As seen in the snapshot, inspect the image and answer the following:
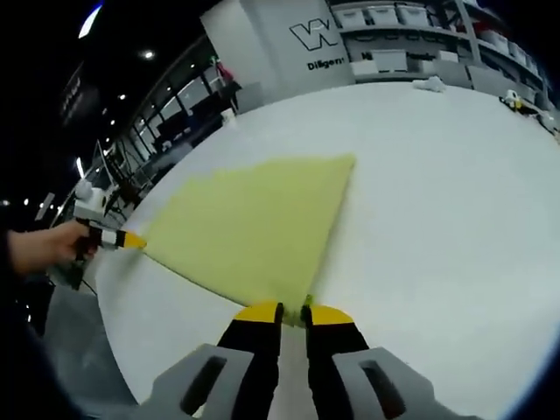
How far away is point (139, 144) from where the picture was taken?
4420mm

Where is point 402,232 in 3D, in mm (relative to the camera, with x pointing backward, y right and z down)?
(-137, 94, 11)

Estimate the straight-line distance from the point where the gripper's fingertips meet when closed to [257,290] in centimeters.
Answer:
4.3

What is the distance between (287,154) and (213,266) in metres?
0.22

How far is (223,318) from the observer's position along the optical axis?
0.457 ft

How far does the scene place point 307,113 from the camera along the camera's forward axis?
0.49 meters

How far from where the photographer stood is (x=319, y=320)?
0.275 ft

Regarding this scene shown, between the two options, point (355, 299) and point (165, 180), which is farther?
point (165, 180)

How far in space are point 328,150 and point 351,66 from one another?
1.86 metres

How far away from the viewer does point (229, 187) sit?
0.29 m

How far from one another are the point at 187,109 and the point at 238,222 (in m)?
4.79

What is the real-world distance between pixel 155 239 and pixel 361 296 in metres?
0.36

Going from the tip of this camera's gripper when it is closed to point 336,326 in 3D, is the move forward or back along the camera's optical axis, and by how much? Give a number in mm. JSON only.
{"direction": "back", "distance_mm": 51}

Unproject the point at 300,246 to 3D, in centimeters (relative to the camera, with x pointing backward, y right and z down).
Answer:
(-16.2, 0.9, 2.4)

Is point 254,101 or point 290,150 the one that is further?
point 254,101

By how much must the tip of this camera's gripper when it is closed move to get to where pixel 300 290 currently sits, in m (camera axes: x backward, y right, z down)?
(-0.005, -0.004, -0.002)

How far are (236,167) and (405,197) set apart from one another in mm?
312

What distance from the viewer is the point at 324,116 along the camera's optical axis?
41.5cm

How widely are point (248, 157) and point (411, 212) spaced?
331mm

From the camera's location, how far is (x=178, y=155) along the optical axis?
2083 mm

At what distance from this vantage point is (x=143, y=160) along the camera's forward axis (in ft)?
15.30

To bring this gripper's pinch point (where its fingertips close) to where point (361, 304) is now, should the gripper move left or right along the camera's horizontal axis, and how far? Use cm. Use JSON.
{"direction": "right", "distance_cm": 3.8}

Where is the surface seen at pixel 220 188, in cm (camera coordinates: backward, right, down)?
(-30.7, -12.2, -5.4)

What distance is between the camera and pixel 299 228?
0.579 feet

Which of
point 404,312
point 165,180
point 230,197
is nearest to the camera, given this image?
point 404,312

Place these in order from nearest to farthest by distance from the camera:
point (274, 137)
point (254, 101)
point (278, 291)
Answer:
point (278, 291) → point (274, 137) → point (254, 101)
